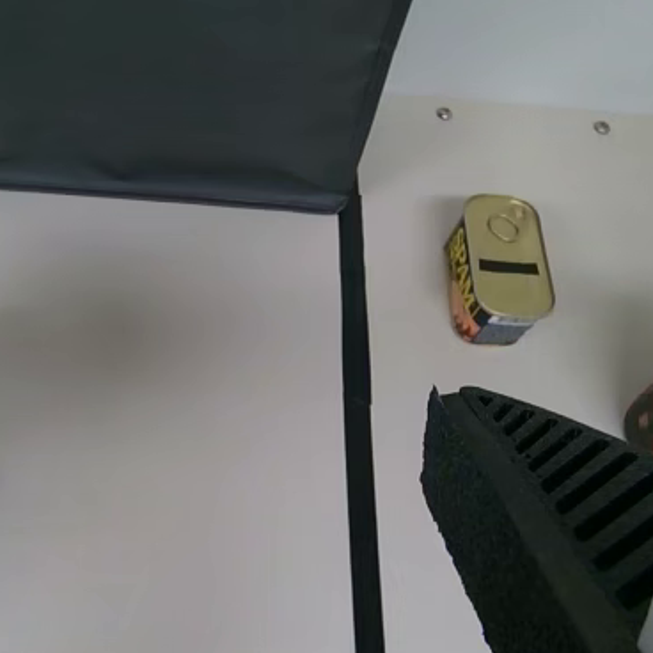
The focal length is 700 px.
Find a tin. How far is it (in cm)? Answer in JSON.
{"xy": [503, 293], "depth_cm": 46.5}
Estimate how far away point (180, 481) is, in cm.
44.3
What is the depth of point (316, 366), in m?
0.48
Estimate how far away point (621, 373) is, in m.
0.50
